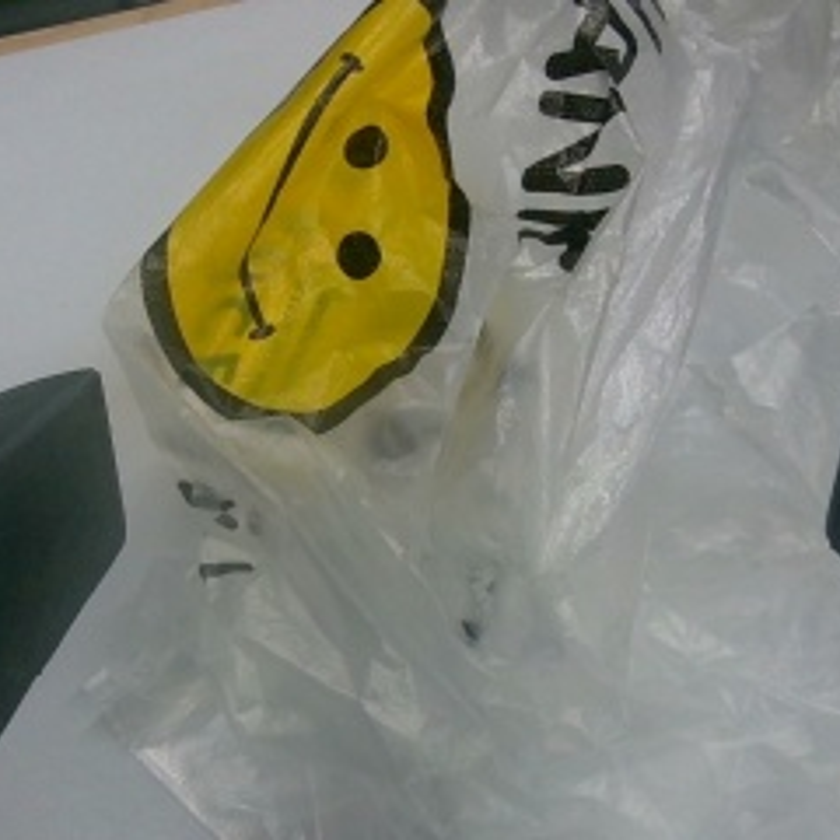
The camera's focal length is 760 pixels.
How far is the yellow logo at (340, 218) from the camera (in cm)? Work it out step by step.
Physical size ≈ 6.4 cm
Endpoints: (253, 138), (446, 316)
Size in the image = √((446 − 253)² + (316 − 138)²) = 263 px
Depth = focal length × physical size ÷ size in the image = 760 × 6.4 ÷ 263 = 18.5 cm
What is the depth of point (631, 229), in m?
0.166
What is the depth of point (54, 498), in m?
0.078
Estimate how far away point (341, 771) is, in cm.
13.9
